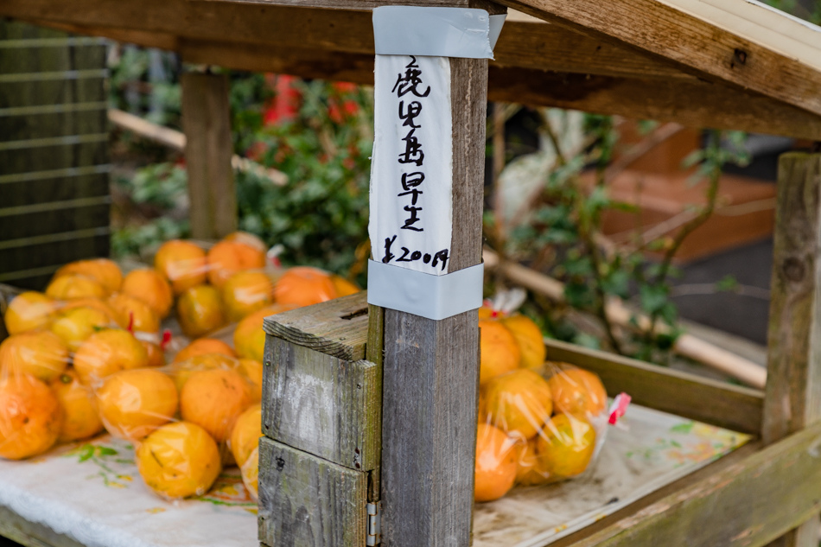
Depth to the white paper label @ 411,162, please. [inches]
42.9 in
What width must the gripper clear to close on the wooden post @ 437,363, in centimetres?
9.8 cm
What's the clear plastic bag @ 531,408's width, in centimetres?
14.5 cm
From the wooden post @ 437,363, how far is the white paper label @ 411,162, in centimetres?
17.9 cm
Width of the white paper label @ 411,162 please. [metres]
0.069 m
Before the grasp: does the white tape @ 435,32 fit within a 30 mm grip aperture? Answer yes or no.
no
